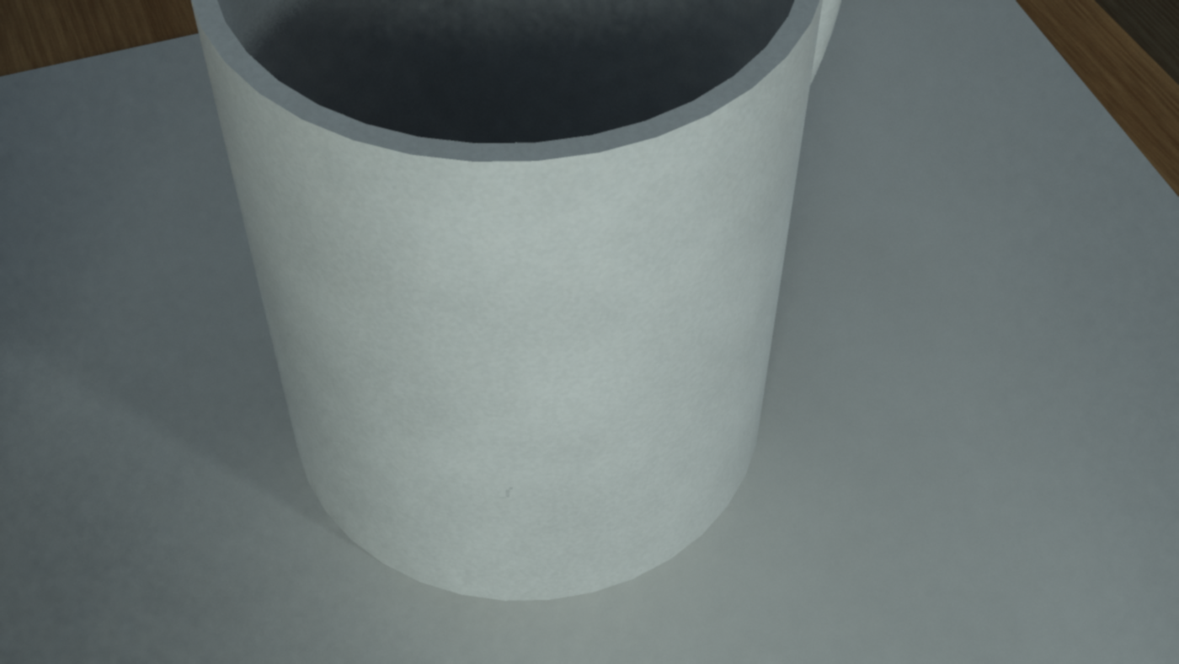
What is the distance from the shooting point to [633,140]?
0.182 metres

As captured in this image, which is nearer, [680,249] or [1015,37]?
[680,249]

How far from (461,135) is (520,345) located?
3.42 inches

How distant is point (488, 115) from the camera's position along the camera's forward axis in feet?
0.920

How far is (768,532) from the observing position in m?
0.264

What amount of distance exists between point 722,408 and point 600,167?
0.067 m

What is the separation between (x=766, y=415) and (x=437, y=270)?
10.1 centimetres

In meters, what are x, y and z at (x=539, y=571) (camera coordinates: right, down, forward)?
(-0.008, 0.038, 0.249)

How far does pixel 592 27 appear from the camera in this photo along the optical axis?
264mm

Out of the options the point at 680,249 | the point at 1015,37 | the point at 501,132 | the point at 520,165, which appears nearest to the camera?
the point at 520,165

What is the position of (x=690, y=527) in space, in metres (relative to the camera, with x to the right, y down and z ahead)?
(0.016, 0.032, 0.258)

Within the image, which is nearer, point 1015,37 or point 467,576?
point 467,576

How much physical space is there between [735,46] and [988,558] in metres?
0.094

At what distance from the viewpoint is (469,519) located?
23.8 cm

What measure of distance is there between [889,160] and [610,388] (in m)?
0.127

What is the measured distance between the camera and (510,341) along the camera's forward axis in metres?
0.205

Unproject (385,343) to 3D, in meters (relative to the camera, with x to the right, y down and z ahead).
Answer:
(-0.027, 0.002, 0.210)

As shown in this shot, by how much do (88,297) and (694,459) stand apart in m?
0.125

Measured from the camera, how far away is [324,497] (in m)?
0.262

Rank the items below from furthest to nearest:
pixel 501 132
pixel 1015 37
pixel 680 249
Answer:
pixel 1015 37 → pixel 501 132 → pixel 680 249

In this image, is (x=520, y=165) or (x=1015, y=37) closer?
(x=520, y=165)

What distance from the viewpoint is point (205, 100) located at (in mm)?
331

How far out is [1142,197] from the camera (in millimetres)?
315
